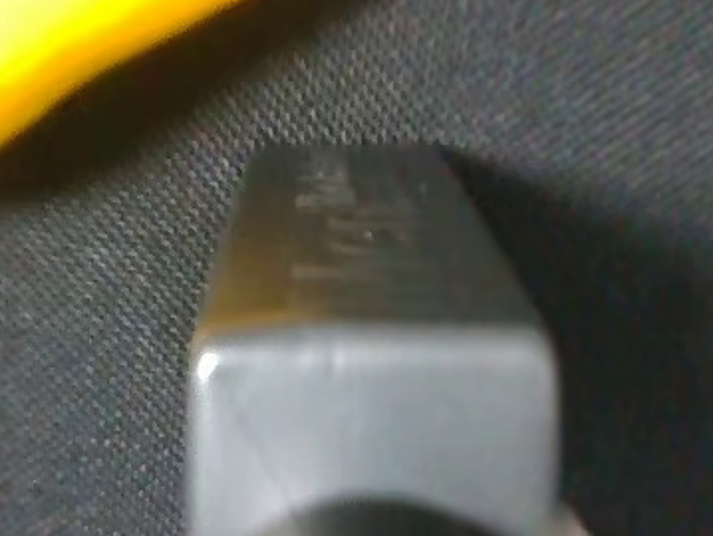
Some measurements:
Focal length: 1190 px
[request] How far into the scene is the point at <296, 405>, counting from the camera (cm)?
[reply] 10.8 cm.
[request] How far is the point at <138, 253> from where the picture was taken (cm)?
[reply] 20.8 cm.
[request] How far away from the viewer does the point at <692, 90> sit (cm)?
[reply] 20.5 cm.
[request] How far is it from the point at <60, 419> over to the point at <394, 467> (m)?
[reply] 0.122 m.
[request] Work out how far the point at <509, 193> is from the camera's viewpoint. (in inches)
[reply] 8.2 in.
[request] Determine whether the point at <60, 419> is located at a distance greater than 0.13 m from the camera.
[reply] Yep.
